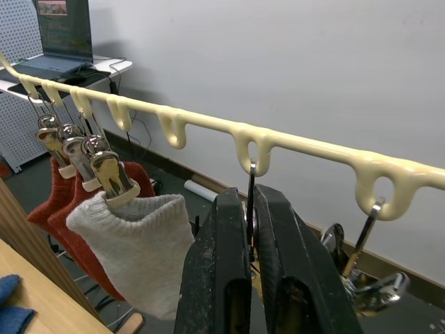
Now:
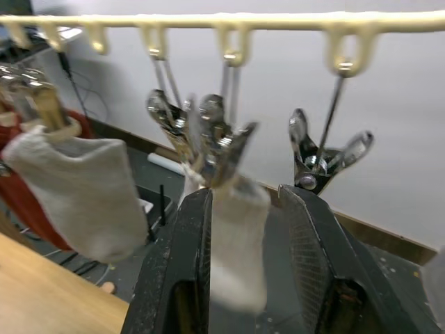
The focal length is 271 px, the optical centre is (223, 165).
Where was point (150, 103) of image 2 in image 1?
moved
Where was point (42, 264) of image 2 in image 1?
[80, 316]
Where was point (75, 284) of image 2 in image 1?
out of view
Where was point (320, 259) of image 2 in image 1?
on the gripper
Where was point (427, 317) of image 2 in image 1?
out of view
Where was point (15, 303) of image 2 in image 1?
out of view
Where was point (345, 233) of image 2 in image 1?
on the gripper
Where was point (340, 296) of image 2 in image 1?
on the gripper
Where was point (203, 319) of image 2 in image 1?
on the gripper
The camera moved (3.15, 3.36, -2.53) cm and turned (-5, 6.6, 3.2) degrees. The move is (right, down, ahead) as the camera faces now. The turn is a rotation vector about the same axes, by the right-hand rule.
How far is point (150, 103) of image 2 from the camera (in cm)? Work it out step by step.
Match in image 1: it moved, so can't triangulate
Depth by eye ≈ 18.1 cm
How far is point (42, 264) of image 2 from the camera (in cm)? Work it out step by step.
Match in image 1: (80, 316)
Lens distortion: small
With the camera's turn undone = (80, 316) rotated by (5, -6.6, -3.2) degrees = (54, 304)
Disparity in y = 304 - 264 = 40 px
Pixels from centre = 304 - 165 = 139 px
Depth = (focal length × move down - pixels from centre × move ahead) / disparity = (271 × 3.36 - 139 × (-2.53)) / 40 = (910.56 - (-351.67)) / 40 = 1262.23 / 40 = 31.6 cm
